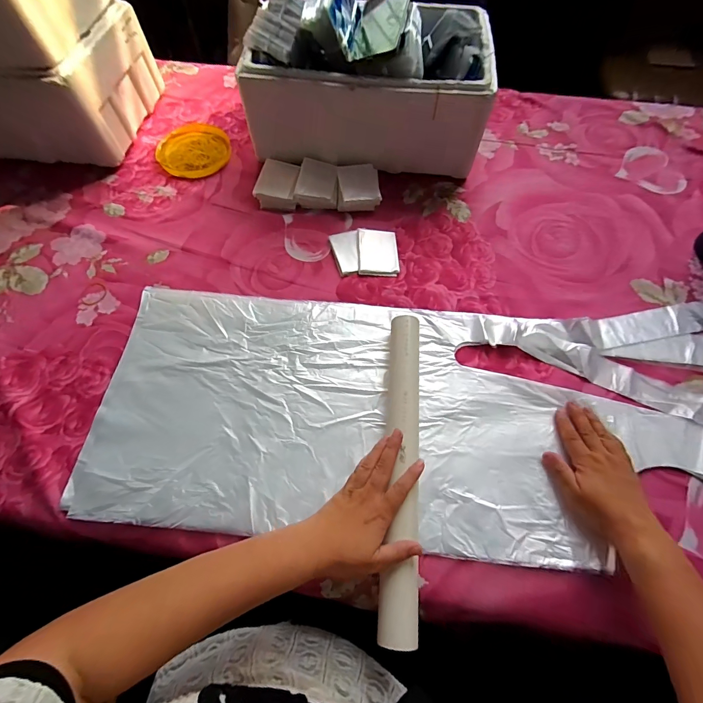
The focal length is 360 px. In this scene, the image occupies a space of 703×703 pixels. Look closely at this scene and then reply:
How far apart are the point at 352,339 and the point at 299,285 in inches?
5.04

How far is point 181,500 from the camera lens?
42.3 centimetres

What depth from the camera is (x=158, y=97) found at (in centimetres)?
72.7

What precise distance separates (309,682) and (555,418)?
0.39 m

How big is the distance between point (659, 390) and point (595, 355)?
0.09 meters

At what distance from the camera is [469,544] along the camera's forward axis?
1.299 ft

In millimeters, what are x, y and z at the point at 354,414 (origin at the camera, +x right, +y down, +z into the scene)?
(4, 82, 465)

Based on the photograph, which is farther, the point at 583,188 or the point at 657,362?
the point at 583,188

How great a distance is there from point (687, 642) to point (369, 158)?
0.70 meters

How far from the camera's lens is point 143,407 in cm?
46.7

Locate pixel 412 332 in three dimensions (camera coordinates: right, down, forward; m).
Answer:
(0.081, -0.026, 0.476)

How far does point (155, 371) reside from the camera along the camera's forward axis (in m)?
0.48

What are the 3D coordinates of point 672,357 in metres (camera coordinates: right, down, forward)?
(0.435, 0.008, 0.484)

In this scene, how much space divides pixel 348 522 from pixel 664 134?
34.71 inches

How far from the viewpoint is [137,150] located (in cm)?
67.5

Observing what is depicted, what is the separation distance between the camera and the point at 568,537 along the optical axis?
394mm

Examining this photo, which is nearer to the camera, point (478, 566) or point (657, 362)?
point (478, 566)

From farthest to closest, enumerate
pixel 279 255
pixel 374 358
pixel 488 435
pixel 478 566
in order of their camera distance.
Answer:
pixel 279 255
pixel 374 358
pixel 488 435
pixel 478 566

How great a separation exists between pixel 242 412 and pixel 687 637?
0.48 m

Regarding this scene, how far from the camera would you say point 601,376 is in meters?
0.48

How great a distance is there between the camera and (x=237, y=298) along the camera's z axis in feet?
1.77

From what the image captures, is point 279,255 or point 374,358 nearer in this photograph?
point 374,358

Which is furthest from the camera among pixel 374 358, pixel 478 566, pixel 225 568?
pixel 374 358
